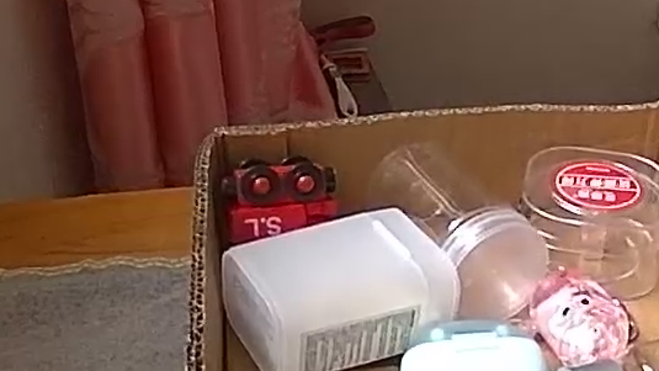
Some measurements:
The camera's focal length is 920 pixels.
Which horizontal direction does the red lid take toward the red toy train in this image, right or left?
Answer:
left
To reach the white plastic bottle, does the red lid need to go left or right, judging by the image?
Answer:
left
To drag the red lid across to the white plastic bottle, does it go up or down in the image?
Answer:
down
Toward the red toy train, does the white plastic bottle need to move up or down in the image?
Answer:
up
